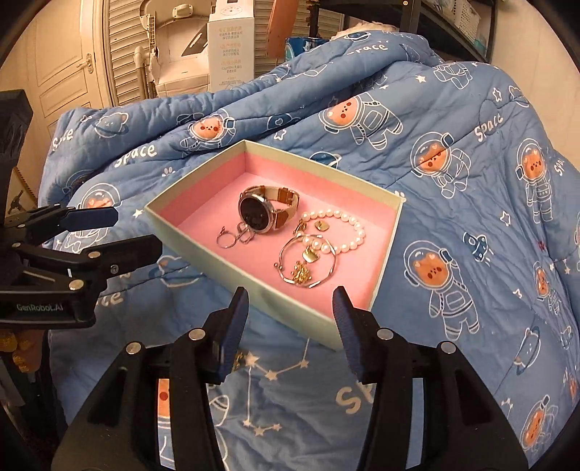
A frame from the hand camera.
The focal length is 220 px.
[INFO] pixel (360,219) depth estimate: 242 mm
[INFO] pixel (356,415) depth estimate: 114 mm
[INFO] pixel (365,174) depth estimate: 293 mm
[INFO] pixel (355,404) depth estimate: 120 mm
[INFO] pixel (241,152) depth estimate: 262 mm
